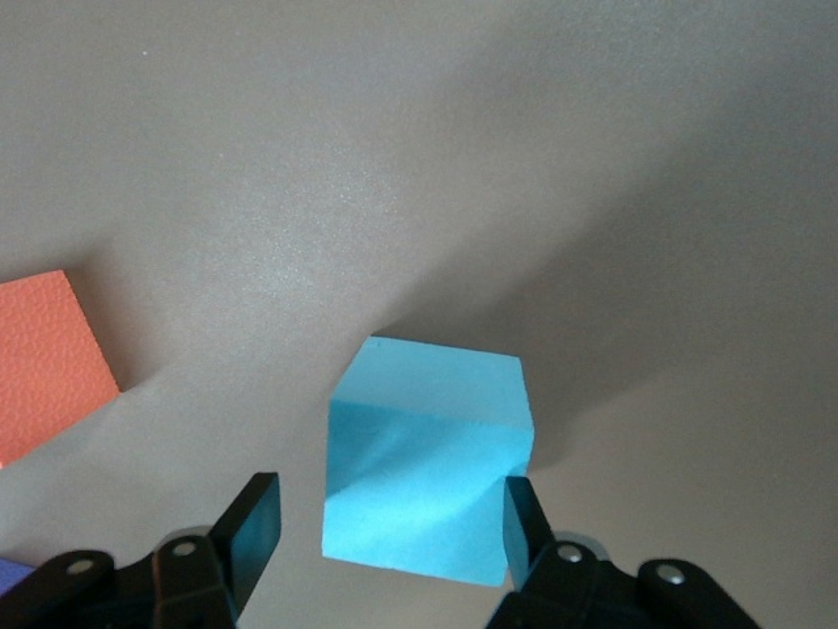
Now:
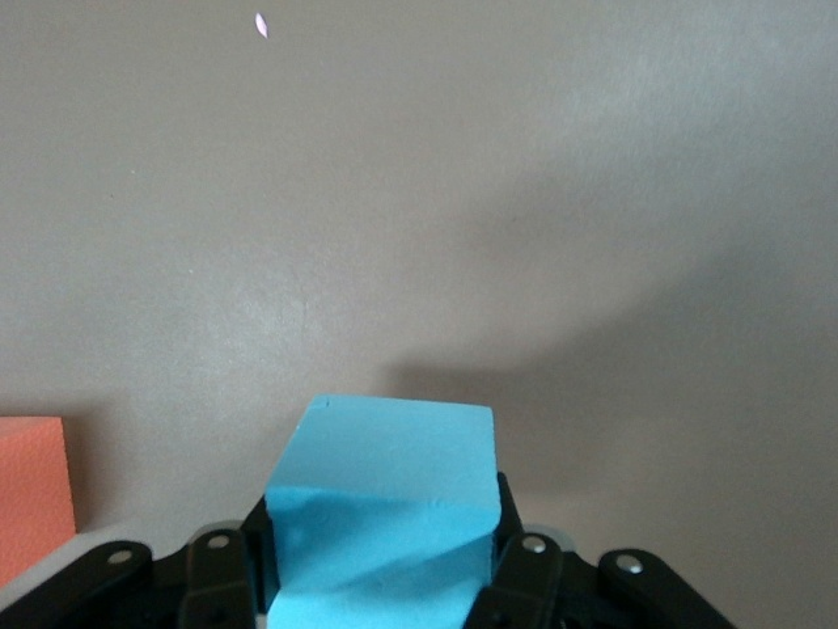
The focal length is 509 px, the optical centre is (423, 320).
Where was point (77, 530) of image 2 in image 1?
[120, 388]
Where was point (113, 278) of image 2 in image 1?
[63, 88]
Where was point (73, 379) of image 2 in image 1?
[62, 223]
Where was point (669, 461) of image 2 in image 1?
[783, 154]
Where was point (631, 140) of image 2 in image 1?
out of view
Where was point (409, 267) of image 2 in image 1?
out of view
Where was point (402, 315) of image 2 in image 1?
[408, 41]
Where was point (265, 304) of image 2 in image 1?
[242, 73]
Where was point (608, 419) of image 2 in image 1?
[694, 117]
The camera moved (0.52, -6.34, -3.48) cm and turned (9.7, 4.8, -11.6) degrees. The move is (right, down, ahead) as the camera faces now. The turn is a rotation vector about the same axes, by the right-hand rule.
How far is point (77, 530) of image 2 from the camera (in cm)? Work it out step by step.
Match in image 1: (120, 388)
Lens distortion: small
Without the rotation = (120, 388) rotated by (-9.7, -4.8, 11.6) degrees = (32, 411)
Disparity in y = 411 - 530 = -119 px
Pixels from centre = 411 - 320 = 91 px
Depth = (focal length * move down - pixels from centre * move ahead) / disparity = (509 * (-6.34) - 91 * (-3.48)) / (-119) = (-3227.06 - (-316.68)) / (-119) = -2910.38 / (-119) = 24.5 cm
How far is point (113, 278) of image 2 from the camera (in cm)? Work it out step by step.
Match in image 1: (63, 88)
Lens distortion: small
Without the rotation = (63, 88) rotated by (-9.7, -4.8, 11.6) degrees = (71, 106)
Disparity in y = 106 - 278 = -172 px
Pixels from centre = 106 - 320 = -214 px
Depth = (focal length * move down - pixels from centre * move ahead) / disparity = (509 * (-6.34) - (-214) * (-3.48)) / (-172) = (-3227.06 - 744.72) / (-172) = -3971.78 / (-172) = 23.1 cm
